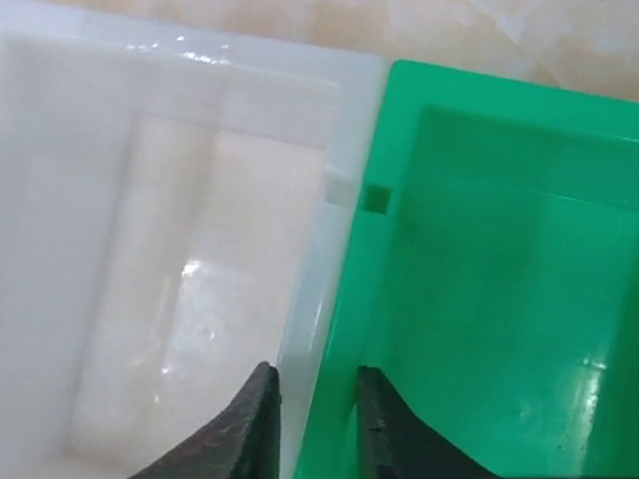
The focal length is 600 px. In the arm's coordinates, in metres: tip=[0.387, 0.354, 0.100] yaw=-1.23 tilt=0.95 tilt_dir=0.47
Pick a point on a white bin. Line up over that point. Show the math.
White bin: at (156, 151)
Spot straight below the gripper: (325, 374)
Error right in the image ≈ -0.084 m
Error up in the image ≈ 0.084 m
Image right, in the arm's axes = (cos(yaw), sin(yaw)) = (cos(-1.23), sin(-1.23)) = (0.334, -0.942)
Image up, in the arm's axes = (-sin(yaw), cos(yaw)) = (0.942, 0.334)
Move = error right × image right + error up × image up = -0.084 × (0.334, -0.942) + 0.084 × (0.942, 0.334) = (0.051, 0.107) m
Target = tip + move = (0.387, 0.354) + (0.051, 0.107) = (0.438, 0.461) m
Length of the move = √(0.051² + 0.107²) = 0.119 m
Lined up before the move (within 0.02 m)? 0.119 ≥ 0.02, so no
